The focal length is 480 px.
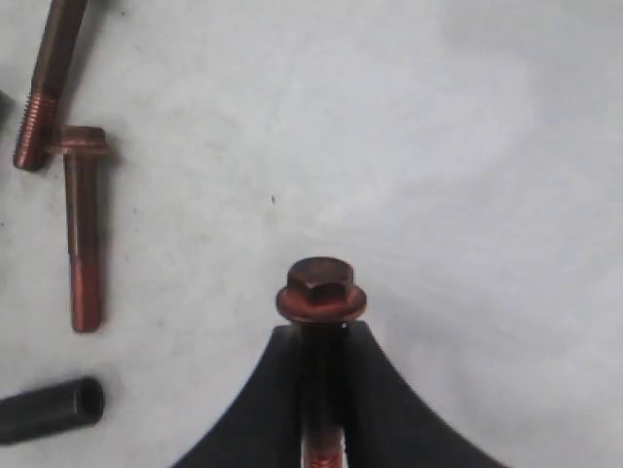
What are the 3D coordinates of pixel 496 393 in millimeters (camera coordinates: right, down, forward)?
(69, 68, 183)

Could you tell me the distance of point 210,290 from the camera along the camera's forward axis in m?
0.19

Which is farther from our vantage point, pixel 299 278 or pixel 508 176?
pixel 508 176

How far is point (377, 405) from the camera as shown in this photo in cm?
8.0

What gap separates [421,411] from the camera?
78 mm

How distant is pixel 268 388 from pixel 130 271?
119 mm

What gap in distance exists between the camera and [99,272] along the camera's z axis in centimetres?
18.7

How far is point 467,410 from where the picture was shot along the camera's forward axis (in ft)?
0.60

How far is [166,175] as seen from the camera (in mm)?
183

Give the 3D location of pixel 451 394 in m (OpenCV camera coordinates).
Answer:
(0.052, 0.069, 0.184)

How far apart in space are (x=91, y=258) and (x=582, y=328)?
18.7 centimetres

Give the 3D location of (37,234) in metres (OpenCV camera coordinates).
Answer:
(-0.108, 0.008, 0.187)

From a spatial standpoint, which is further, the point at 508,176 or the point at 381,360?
the point at 508,176

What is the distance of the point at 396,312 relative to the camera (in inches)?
7.21

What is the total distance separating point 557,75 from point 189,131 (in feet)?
0.45

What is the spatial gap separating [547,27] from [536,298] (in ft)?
0.32

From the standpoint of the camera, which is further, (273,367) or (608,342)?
(608,342)

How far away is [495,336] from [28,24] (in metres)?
0.21

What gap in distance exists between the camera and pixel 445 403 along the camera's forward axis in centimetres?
18.5

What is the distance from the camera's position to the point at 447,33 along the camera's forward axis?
174mm
